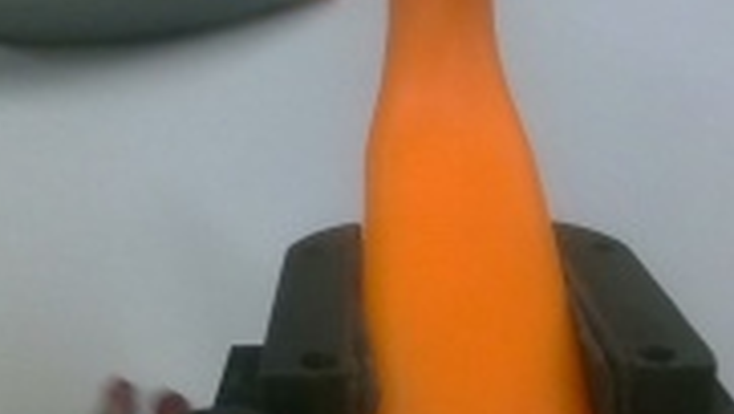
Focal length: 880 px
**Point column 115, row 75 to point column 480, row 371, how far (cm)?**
25.7

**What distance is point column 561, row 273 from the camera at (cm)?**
9.4

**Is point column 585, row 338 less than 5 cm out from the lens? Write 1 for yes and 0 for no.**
0

